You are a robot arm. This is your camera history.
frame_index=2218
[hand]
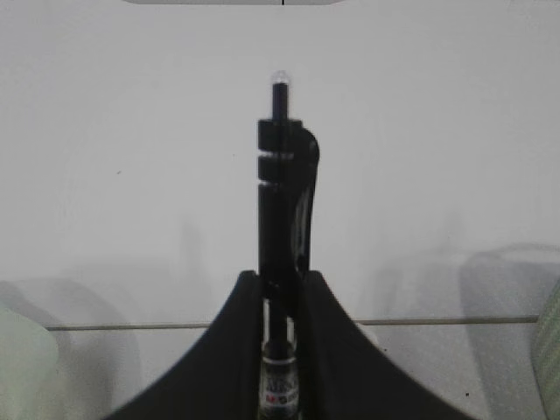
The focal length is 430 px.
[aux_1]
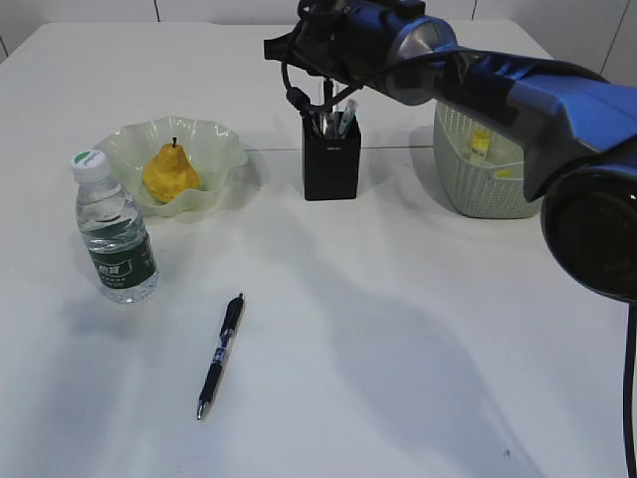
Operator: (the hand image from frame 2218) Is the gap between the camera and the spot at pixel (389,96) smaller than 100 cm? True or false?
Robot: True.
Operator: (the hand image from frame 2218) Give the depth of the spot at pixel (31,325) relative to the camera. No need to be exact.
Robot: 27 cm.
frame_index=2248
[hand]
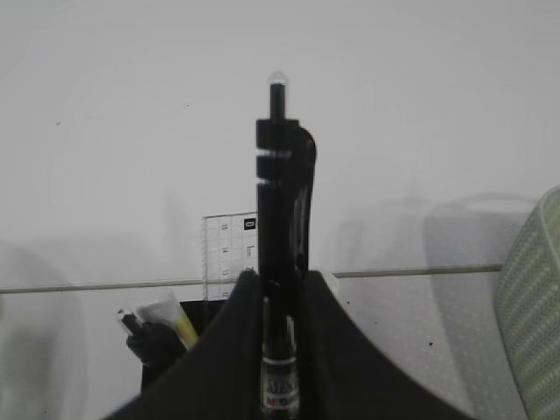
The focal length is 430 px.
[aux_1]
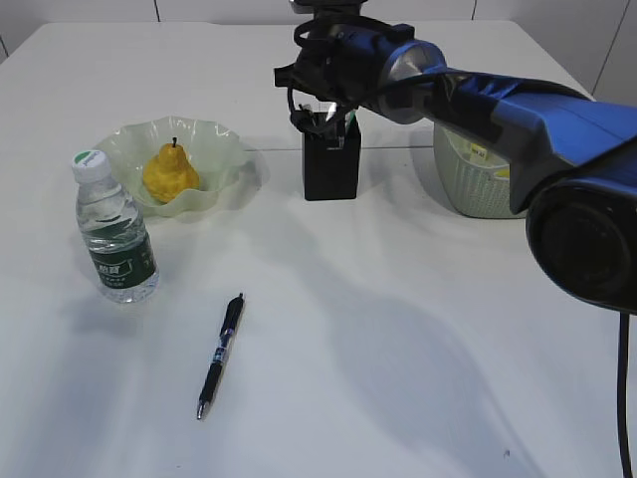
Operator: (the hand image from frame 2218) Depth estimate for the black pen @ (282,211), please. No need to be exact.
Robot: 11 cm.
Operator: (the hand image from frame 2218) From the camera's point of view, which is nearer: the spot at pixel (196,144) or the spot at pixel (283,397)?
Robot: The spot at pixel (283,397).
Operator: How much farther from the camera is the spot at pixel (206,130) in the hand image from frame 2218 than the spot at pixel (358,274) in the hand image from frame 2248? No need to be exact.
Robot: 17 cm.
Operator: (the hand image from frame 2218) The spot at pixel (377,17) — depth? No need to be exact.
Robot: 70 cm.
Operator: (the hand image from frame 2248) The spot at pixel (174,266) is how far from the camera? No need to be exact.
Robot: 31 cm.
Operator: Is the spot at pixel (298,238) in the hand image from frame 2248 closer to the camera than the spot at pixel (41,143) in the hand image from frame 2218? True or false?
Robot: True.
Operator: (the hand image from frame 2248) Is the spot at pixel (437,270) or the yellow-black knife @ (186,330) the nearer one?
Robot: The yellow-black knife @ (186,330).
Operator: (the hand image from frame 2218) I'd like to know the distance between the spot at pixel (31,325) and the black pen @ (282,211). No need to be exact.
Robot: 24 cm.
